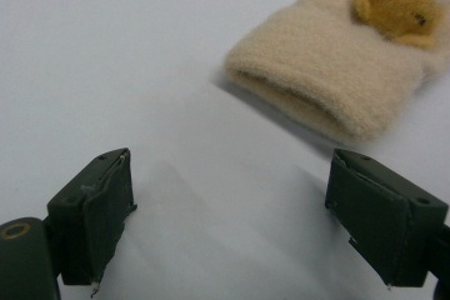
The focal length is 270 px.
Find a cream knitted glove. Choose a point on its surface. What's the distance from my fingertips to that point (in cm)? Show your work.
Where the fingertips would meet: at (228, 165), depth ≈ 11.2 cm
Cream knitted glove: at (336, 76), depth ≈ 10.5 cm
Ahead = object depth - fingertip depth = 10.5 - 11.2 = -0.7 cm
Right of the fingertips ≈ 4.1 cm
Down from the fingertips ≈ -3.5 cm
Straight-line distance = √(ahead² + right² + down²) = √((-0.7)² + 4.1² + (-3.5)²) = 5.4 cm
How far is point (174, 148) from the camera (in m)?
0.122
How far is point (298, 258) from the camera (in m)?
0.100
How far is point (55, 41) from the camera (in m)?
0.155
